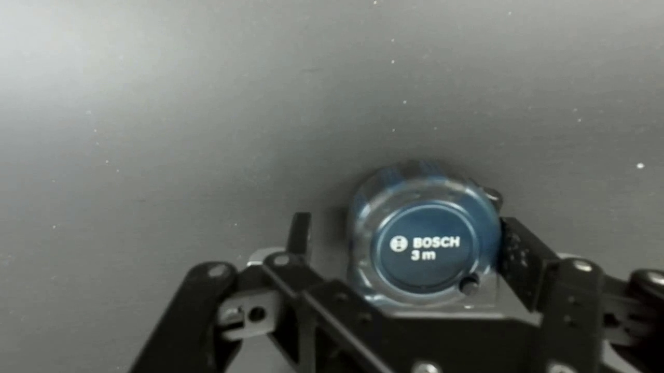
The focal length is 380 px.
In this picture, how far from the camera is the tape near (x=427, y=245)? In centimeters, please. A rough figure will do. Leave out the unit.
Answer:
15
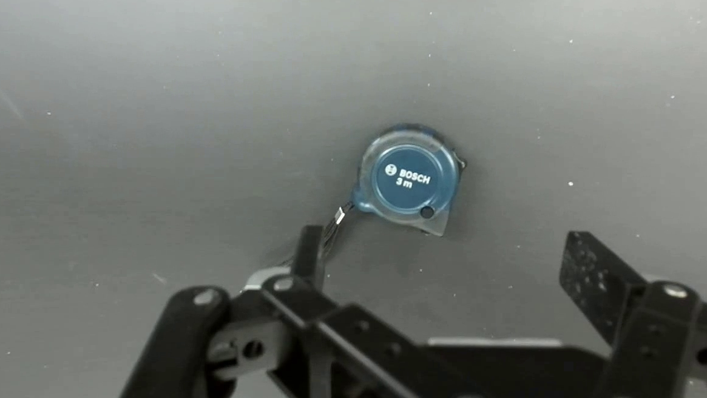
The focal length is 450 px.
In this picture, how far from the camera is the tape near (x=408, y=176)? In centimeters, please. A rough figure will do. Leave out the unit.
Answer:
26
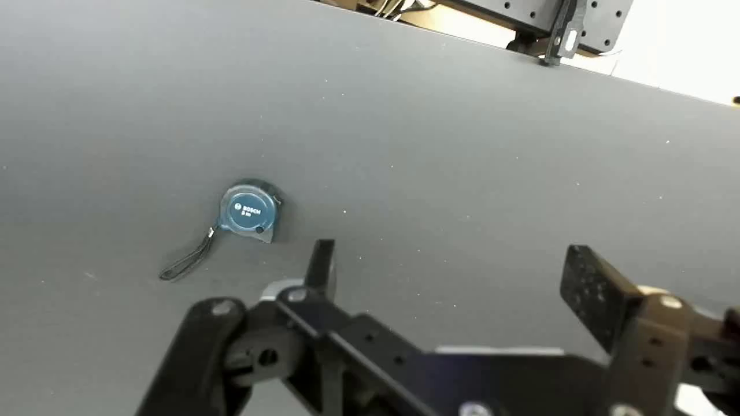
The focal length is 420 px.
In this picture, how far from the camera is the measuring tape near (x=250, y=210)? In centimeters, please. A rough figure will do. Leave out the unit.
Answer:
45
